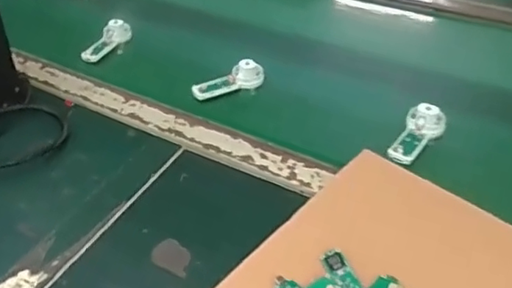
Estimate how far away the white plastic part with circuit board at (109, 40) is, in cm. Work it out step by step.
Edges: (123, 20), (87, 63)
Actual span ≈ 8.0 cm
Span in pixels = √((123 − 87)² + (63 − 20)²) = 56 px
Focal length ≈ 560 px
Distance = focal length × actual span ÷ span in pixels = 560 × 8.0 ÷ 56 = 80.0 cm
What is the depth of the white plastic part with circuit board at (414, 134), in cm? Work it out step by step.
Edges: (435, 105), (402, 164)
Actual span ≈ 7.4 cm
Span in pixels = √((435 − 402)² + (164 − 105)²) = 68 px
Distance = focal length × actual span ÷ span in pixels = 560 × 7.4 ÷ 68 = 60.9 cm
